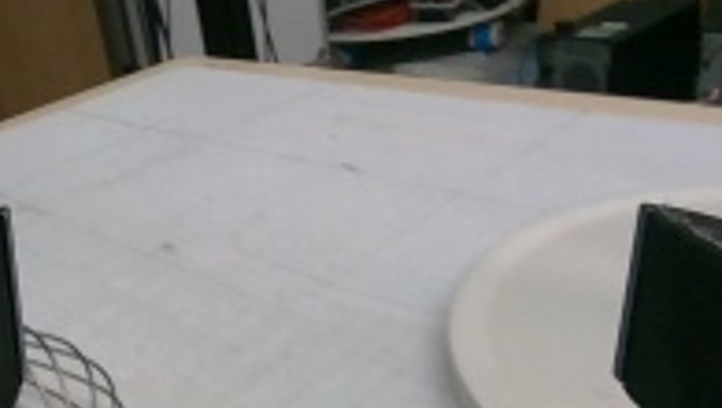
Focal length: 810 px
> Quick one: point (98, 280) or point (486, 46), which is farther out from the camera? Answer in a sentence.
I'd go with point (486, 46).
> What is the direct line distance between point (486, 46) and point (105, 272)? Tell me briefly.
2833 mm
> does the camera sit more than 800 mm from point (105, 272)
no
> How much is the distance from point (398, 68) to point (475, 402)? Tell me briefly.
2803 mm
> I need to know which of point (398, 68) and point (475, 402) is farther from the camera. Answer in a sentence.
That would be point (398, 68).
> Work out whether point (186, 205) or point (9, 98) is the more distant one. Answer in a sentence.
My answer is point (9, 98).
